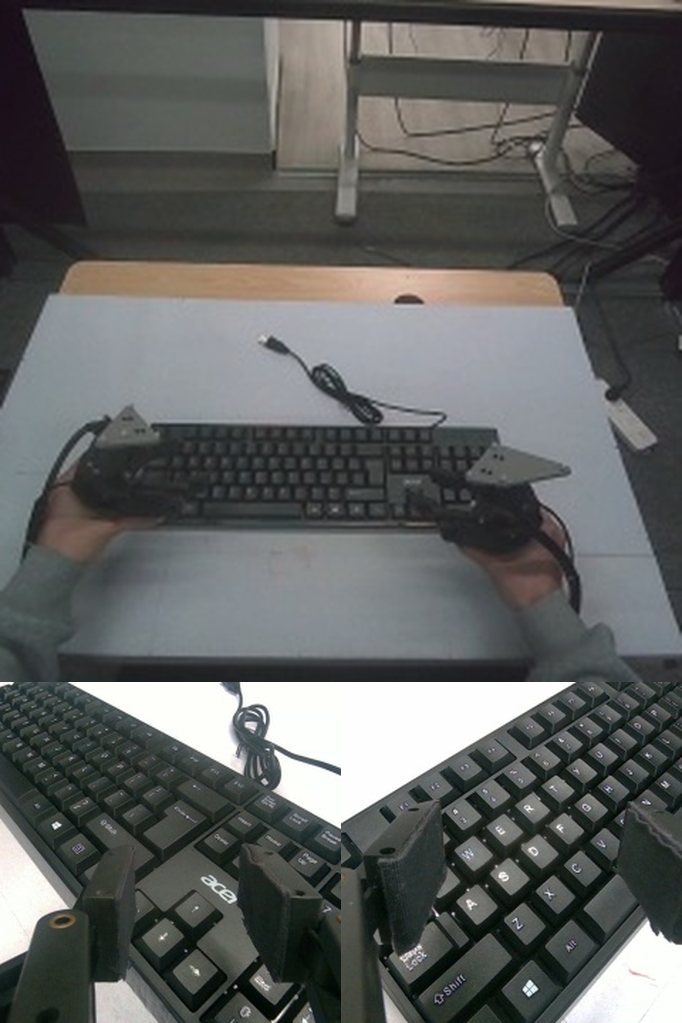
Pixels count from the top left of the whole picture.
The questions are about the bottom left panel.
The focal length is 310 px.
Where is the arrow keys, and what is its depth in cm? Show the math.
Pixel: (172, 934)
Endpoints: (147, 957), (178, 931)
Apparent span = sqrt((178 - 147)^2 + (957 - 931)^2) = 40 px
Real span ≈ 1.7 cm
Depth = focal length * real span / apparent span = 310 * 1.7 / 40 = 13.2 cm
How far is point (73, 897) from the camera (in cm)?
16.4
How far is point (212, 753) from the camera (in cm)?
25.1
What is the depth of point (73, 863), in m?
0.158
